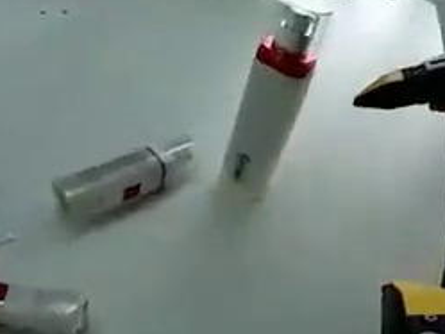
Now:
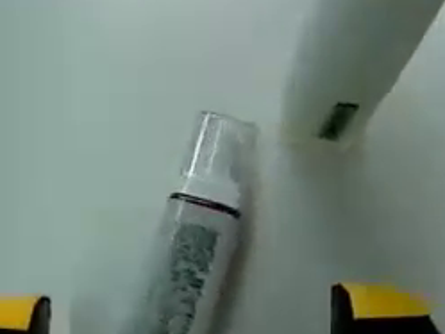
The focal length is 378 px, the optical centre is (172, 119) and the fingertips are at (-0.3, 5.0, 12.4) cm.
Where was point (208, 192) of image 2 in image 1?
[161, 154]
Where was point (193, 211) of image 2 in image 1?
[150, 158]
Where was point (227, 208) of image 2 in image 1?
[163, 165]
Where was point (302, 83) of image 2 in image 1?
[233, 141]
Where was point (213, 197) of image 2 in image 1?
[161, 157]
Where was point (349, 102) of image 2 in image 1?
[244, 154]
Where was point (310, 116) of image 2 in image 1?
[230, 160]
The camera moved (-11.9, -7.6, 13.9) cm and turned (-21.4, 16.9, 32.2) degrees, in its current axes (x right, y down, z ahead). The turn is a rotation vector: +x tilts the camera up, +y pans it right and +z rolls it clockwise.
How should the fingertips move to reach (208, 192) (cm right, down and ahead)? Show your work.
Same point in image 1: (161, 154)
Lens distortion: small
With the camera's turn undone = (161, 154) rotated by (21.4, -16.9, -32.2) degrees = (29, 49)
Shift in x = 29 - 208 = -179 px
Pixels from centre = 29 - 172 = -143 px
Depth = (focal length * move right - pixels from centre * move ahead) / shift = (378 * (-11.9) - (-143) * 13.9) / (-179) = (-4498.2 - (-1987.7)) / (-179) = -2510.5 / (-179) = 14.0 cm
Right of the camera = (x - centre x) * depth / focal length = (208 - 172) * 14.0 / 378 = 1.3 cm
Down from the camera = (y - centre y) * depth / focal length = (192 - 119) * 14.0 / 378 = 2.7 cm
Offset = (right, down, depth) - fingertips = (1.3, 2.7, 14.0) - (-0.3, 5.0, 12.4) = (1.6, -2.3, 1.6) cm
If I closed now, would that point be between the fingertips? no
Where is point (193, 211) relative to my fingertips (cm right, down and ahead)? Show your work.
Same point in image 1: (150, 158)
Lens distortion: small
With the camera's turn undone = (150, 158) rotated by (21.4, -16.9, -32.2) degrees = (21, 59)
Shift in x = 21 - 193 = -172 px
Pixels from centre = 21 - 172 = -151 px
Depth = (focal length * move right - pixels from centre * move ahead) / shift = (378 * (-11.9) - (-151) * 13.9) / (-172) = (-4498.2 - (-2098.9)) / (-172) = -2399.3 / (-172) = 13.9 cm
Right of the camera = (x - centre x) * depth / focal length = (193 - 172) * 13.9 / 378 = 0.8 cm
Down from the camera = (y - centre y) * depth / focal length = (211 - 119) * 13.9 / 378 = 3.4 cm
Offset = (right, down, depth) - fingertips = (0.8, 3.4, 13.9) - (-0.3, 5.0, 12.4) = (1.1, -1.6, 1.5) cm
If I closed now, would that point be between the fingertips? no
